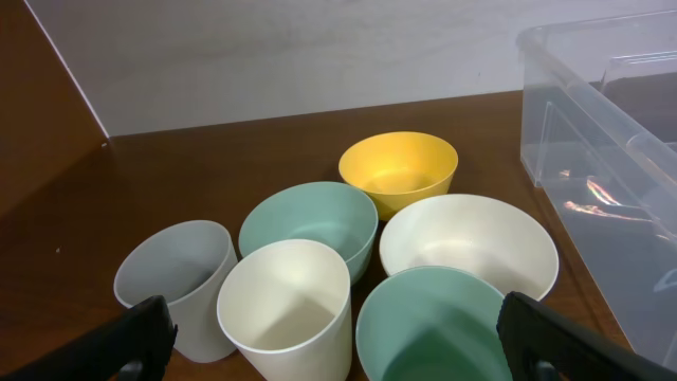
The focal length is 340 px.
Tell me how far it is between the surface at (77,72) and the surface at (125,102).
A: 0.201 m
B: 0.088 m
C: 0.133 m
B
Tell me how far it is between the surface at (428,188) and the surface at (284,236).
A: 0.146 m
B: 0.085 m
A
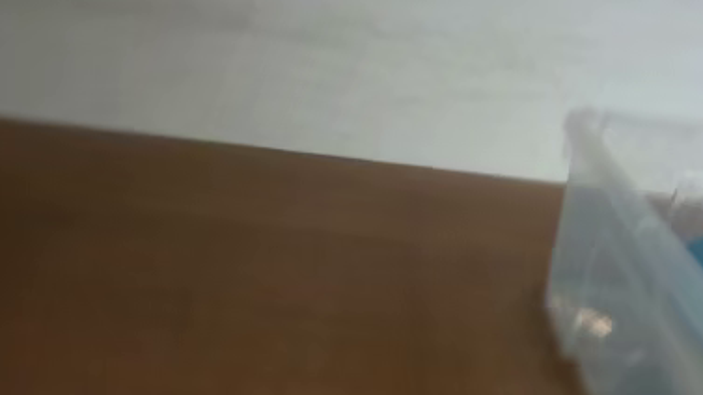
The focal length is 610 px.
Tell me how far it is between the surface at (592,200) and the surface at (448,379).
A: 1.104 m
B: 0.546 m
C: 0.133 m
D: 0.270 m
C
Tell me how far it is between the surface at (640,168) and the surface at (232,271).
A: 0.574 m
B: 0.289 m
B
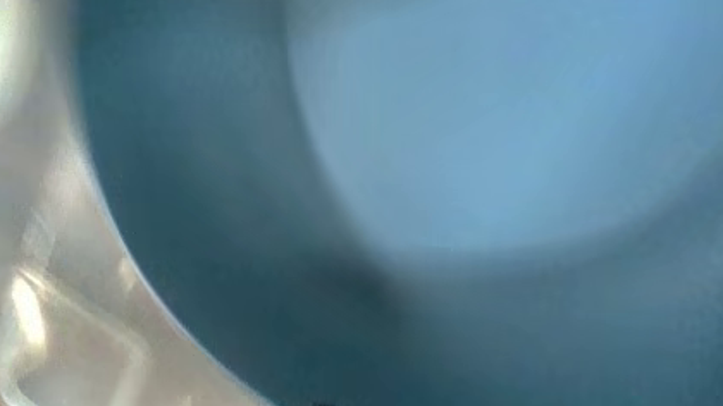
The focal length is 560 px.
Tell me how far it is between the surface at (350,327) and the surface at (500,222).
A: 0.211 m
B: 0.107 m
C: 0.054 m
C
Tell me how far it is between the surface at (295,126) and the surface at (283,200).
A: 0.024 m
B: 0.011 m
A
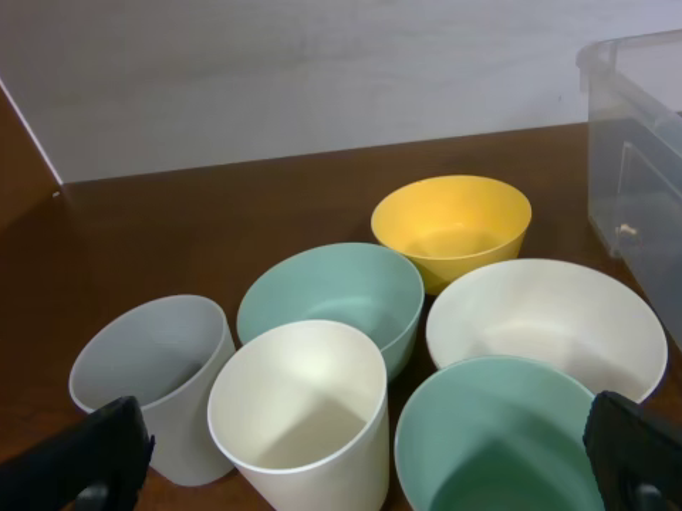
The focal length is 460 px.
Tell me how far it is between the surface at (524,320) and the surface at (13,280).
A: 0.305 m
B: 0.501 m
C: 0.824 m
B
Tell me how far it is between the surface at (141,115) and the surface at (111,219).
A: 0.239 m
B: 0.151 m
B
